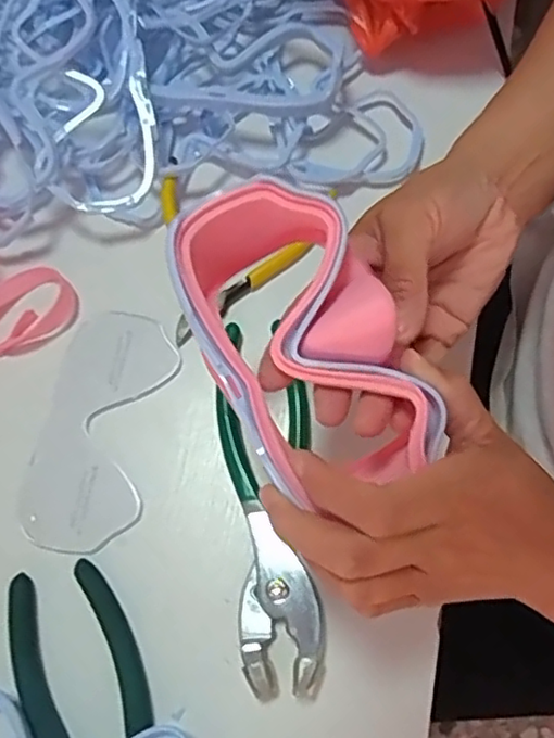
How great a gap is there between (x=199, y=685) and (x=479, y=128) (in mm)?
317

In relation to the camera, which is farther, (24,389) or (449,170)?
(24,389)

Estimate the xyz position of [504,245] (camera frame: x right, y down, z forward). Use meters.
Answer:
(0.107, -0.058, 0.315)

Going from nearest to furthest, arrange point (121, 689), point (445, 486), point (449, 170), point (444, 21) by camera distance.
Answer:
1. point (445, 486)
2. point (449, 170)
3. point (121, 689)
4. point (444, 21)

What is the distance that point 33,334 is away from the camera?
0.423 m

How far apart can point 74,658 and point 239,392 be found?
0.184m

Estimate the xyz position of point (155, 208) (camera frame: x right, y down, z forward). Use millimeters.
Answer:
(-75, -101, 444)

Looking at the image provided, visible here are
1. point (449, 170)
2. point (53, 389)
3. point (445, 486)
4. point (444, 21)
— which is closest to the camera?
point (445, 486)

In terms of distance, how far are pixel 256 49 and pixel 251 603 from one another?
1.146ft

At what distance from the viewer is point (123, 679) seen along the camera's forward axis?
1.160ft

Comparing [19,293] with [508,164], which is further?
[19,293]

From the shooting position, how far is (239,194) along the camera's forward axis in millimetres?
287

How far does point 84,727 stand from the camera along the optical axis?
34.8 centimetres

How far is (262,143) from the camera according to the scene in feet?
1.514

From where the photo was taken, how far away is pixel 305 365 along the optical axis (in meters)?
0.277

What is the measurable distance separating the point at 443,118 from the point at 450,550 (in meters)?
0.334

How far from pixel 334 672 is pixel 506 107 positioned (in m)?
0.303

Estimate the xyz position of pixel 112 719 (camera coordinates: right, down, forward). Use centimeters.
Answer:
(-8.0, 17.3, 34.6)

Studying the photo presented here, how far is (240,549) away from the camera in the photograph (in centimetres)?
37.2

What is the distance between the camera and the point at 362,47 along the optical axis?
46.8 cm

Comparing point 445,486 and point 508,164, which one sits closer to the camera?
point 445,486

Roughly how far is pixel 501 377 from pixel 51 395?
292 mm

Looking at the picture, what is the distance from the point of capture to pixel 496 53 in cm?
46.5
